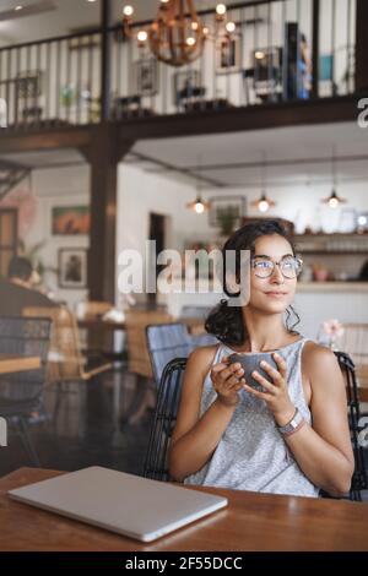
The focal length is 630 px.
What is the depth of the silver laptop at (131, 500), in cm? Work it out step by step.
Edge pixels: (8, 492), (227, 504)
Physical size ≈ 32.7 cm
Size in the image = √((227 - 8)² + (504 - 492)²) = 219 px
Distance = focal length × physical size / size in the image = 630 × 32.7 / 219 = 94.1 cm
